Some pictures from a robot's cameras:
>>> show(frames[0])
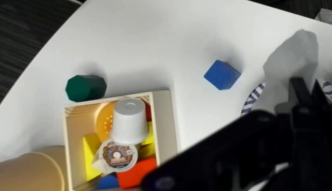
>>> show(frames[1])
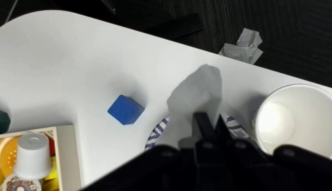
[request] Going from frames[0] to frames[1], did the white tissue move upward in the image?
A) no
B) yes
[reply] A) no
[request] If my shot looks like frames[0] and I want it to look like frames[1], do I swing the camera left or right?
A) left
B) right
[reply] B) right
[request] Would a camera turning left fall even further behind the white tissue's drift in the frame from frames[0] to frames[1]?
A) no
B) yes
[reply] A) no
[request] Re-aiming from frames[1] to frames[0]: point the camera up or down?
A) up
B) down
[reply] B) down
